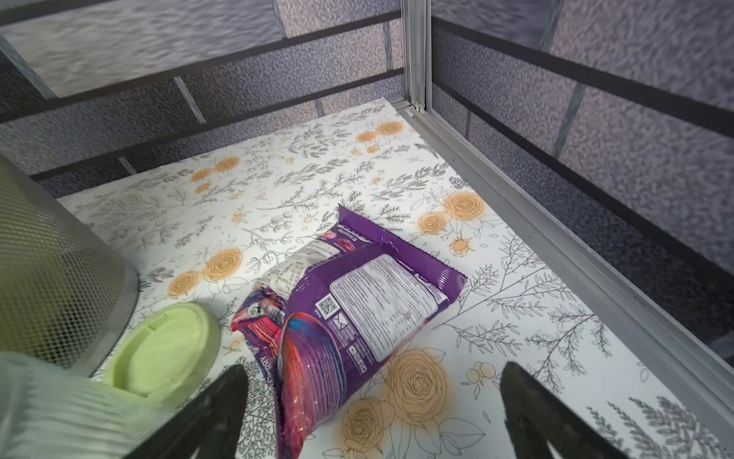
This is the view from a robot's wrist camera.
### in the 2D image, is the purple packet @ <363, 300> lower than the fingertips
No.

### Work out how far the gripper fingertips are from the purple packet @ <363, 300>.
Estimated at 0.082 m.

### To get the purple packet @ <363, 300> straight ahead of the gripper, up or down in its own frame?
To aim directly at the purple packet @ <363, 300>, the end effector must shift, in its own frame, down.

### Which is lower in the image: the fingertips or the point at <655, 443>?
The point at <655, 443> is lower in the image.

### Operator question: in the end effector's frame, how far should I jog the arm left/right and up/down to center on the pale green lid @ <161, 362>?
It's 0.165 m left and 0.087 m down in the gripper's frame.

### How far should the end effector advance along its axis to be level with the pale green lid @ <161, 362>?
0.073 m from the fingertips.

